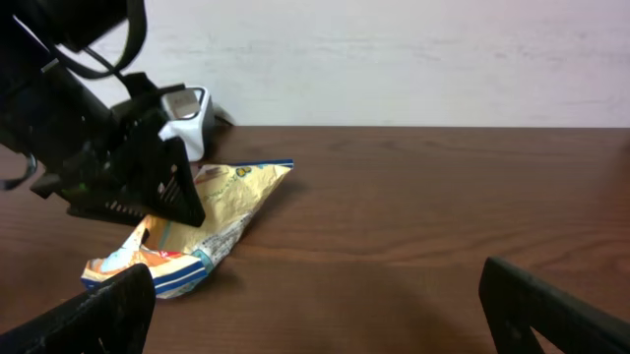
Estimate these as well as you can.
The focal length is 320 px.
Q: Between the spot at [239, 191] and the spot at [394, 146], what's closest to the camera? Tell me briefly.
A: The spot at [239, 191], I think.
Q: What's the camera depth reading for the spot at [592, 40]? Answer in a sentence.
A: Its depth is about 51.2 cm.
Q: Camera-to-spot at [563, 92] range? Answer in a sentence.
A: That's 55.6 cm.
Q: whats closer to the camera the spot at [460, 50] or the spot at [523, 239]
Answer in a sentence.
A: Pretty sure it's the spot at [523, 239].
Q: i need the depth for the spot at [150, 137]
Tell me briefly.
A: Somewhere near 22.9 cm.
